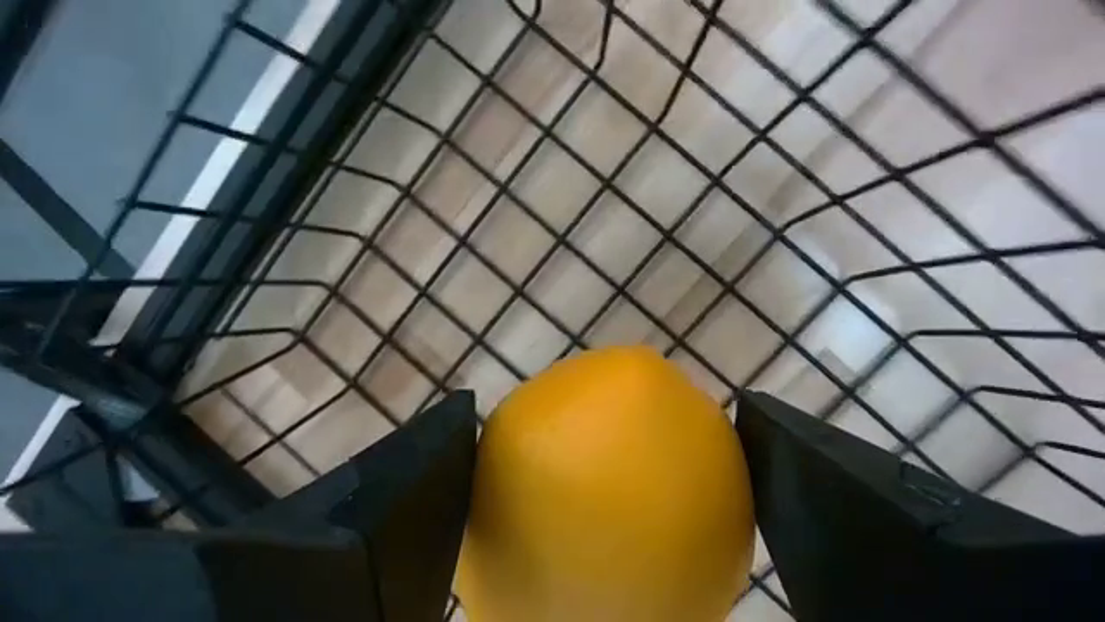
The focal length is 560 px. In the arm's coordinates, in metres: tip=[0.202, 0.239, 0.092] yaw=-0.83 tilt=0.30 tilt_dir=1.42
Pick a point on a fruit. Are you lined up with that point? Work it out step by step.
Fruit: pixel (608, 476)
Where the gripper would land: (609, 413)
Error right in the picture ≈ 0.002 m
Error up in the picture ≈ -0.003 m
Picture right, in the arm's axes = (cos(yaw), sin(yaw)) = (cos(-0.83), sin(-0.83)) = (0.675, -0.738)
Picture up, in the arm's axes = (-sin(yaw), cos(yaw)) = (0.738, 0.675)
Move = error right * picture right + error up * picture up = 0.002 * (0.675, -0.738) + (-0.003) * (0.738, 0.675) = (-0.001, -0.004) m
Goal = tip + move = (0.202, 0.239) + (-0.001, -0.004) = (0.201, 0.235) m
Length of the move = sqrt((-0.001)^2 + (-0.004)^2) = 0.004 m
Lined up (within 0.02 m)? 0.004 < 0.02, so yes
